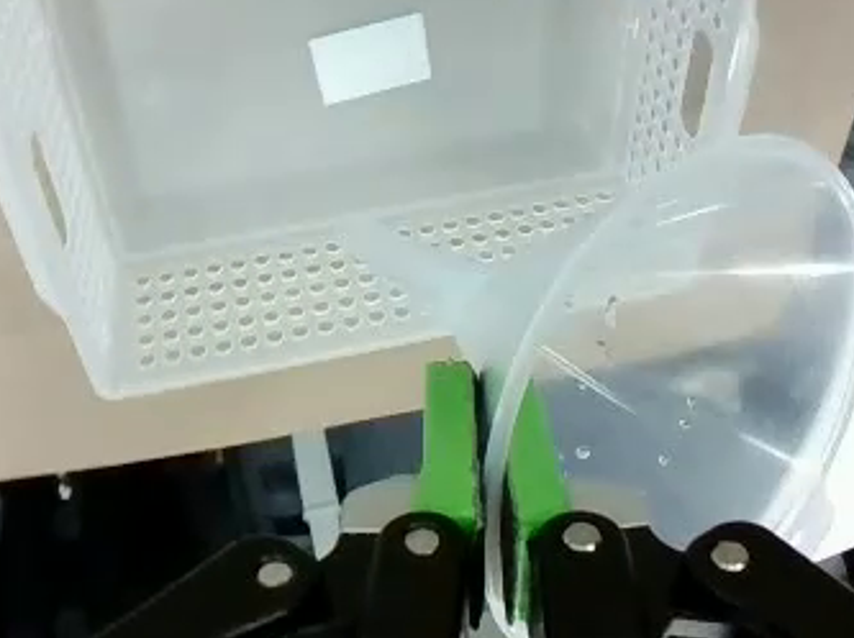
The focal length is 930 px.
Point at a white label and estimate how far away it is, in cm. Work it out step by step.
Location: (375, 57)
Endpoints: (315, 73), (427, 45)
Size in the image = sqrt((427 - 315)^2 + (73 - 45)^2) = 115 px
Physical size: about 5.1 cm
Depth = focal length * physical size / size in the image = 930 * 5.1 / 115 = 41.2 cm
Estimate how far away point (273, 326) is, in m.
0.41
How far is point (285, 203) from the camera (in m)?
0.45
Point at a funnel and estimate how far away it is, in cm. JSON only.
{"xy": [688, 331], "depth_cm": 17.7}
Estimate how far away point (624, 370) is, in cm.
18.0
